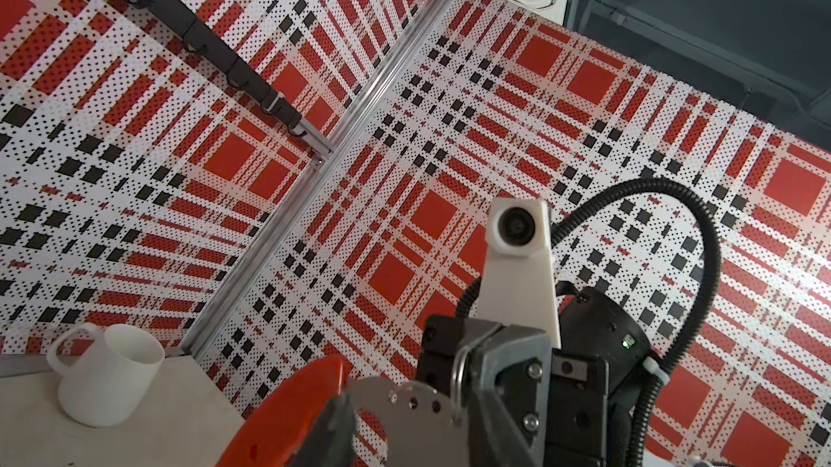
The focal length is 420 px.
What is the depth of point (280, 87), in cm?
69.4
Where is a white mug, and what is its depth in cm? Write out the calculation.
Position in the image: (105, 381)
Edges: (52, 342), (143, 394)
Size in pixels = √((143 − 52)² + (394 − 342)²) = 105 px
Physical size ≈ 14.2 cm
Depth = focal length × physical size ÷ size in pixels = 420 × 14.2 ÷ 105 = 56.8 cm
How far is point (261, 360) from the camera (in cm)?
83.3
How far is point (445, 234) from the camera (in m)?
0.805
